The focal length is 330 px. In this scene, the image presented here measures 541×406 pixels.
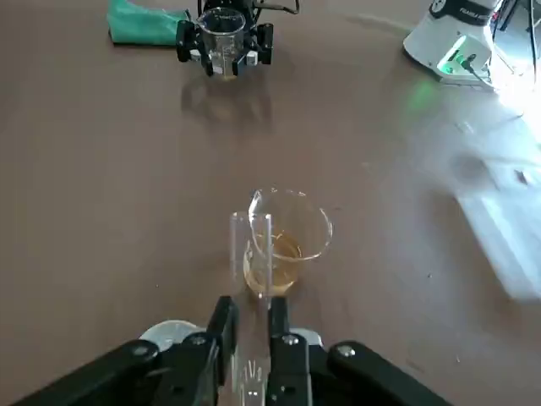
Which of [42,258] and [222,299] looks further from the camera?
[42,258]

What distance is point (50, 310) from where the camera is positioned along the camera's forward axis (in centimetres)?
29.2

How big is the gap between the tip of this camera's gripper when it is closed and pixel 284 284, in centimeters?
19.5

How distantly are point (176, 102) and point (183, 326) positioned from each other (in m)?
0.332

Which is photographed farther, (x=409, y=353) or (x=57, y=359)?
(x=409, y=353)

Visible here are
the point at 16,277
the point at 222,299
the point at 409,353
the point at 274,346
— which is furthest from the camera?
the point at 409,353

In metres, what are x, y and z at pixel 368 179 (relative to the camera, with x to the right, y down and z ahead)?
(0.146, -0.042, 0.497)

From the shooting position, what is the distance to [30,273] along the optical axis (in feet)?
0.999

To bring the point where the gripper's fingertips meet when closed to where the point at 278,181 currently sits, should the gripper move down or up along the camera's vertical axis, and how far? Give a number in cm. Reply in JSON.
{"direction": "up", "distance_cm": 8.6}

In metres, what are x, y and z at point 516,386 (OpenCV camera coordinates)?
(0.273, 0.201, 0.365)

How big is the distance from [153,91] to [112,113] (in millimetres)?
75

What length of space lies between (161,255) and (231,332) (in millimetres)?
233

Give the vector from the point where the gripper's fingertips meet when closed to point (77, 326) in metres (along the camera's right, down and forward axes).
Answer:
(-0.165, 0.056, 0.134)

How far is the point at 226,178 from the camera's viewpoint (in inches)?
16.91

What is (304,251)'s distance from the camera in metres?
0.360

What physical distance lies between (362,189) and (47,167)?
0.404 metres

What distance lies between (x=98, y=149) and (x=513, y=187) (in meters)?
0.673

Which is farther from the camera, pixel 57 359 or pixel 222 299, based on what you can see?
pixel 57 359

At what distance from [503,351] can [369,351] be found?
394mm

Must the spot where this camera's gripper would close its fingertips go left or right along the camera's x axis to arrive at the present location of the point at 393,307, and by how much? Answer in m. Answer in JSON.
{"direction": "right", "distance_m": 0.151}

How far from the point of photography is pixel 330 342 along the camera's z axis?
13.41 inches

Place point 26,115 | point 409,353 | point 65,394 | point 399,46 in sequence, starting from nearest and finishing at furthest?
point 65,394
point 409,353
point 26,115
point 399,46

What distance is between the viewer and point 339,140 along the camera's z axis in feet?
1.745

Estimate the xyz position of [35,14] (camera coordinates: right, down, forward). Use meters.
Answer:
(-0.375, -0.307, 0.519)

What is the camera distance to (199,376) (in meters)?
0.085

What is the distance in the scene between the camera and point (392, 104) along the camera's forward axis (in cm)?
63.6

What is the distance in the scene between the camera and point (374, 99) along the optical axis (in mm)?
632
